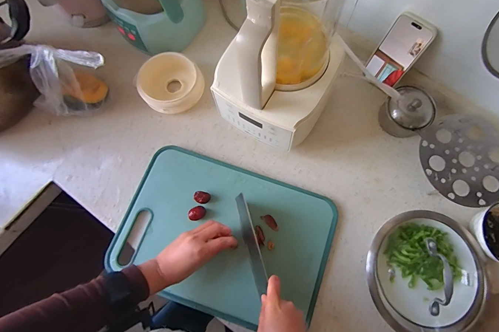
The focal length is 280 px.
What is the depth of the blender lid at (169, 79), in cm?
55.9
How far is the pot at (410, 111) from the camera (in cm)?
54.4
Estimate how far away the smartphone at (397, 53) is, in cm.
53.3
